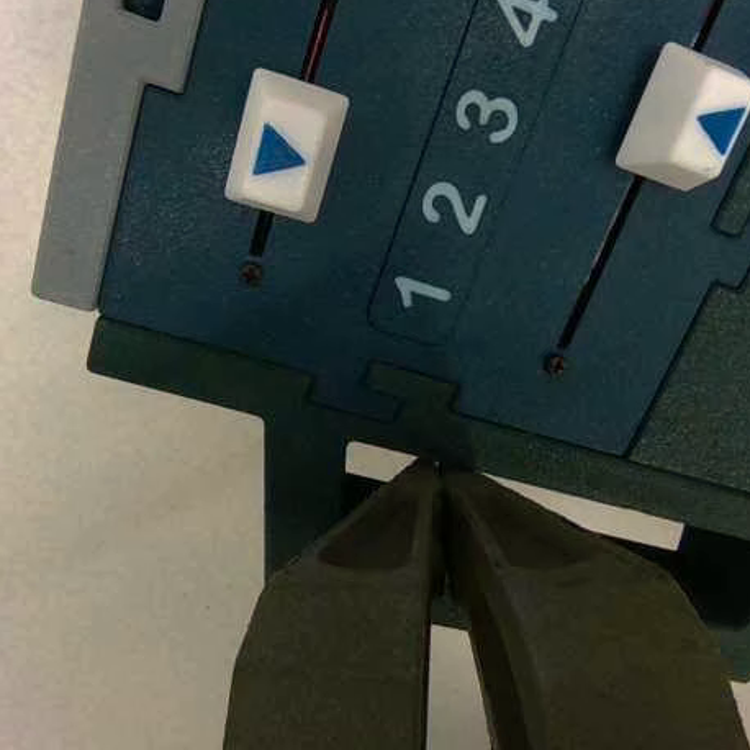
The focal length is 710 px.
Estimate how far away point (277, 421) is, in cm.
12.5
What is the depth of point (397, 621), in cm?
7.7
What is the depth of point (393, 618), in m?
0.077
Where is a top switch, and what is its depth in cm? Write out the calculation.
Pixel: (698, 94)
Edge pixels: (641, 102), (734, 143)
Span in pixels = √((734 − 641)² + (143 − 102)²) = 102 px
Real span ≈ 1.5 cm
Distance from the camera = focal length × real span / span in pixels = 710 × 1.5 / 102 = 10.4 cm
